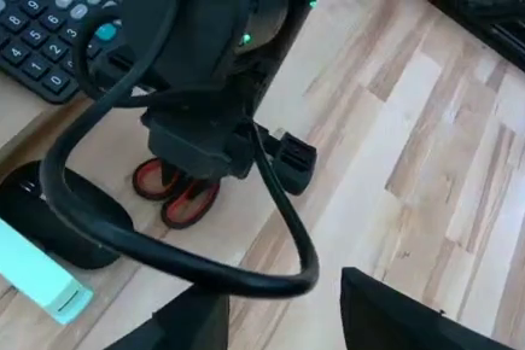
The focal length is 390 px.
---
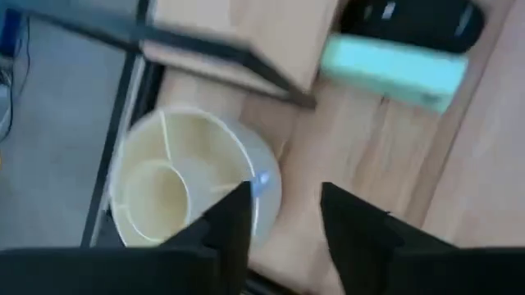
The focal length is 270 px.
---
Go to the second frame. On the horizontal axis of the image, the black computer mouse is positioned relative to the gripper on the right.
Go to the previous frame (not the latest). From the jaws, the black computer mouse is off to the left as seen in the photo.
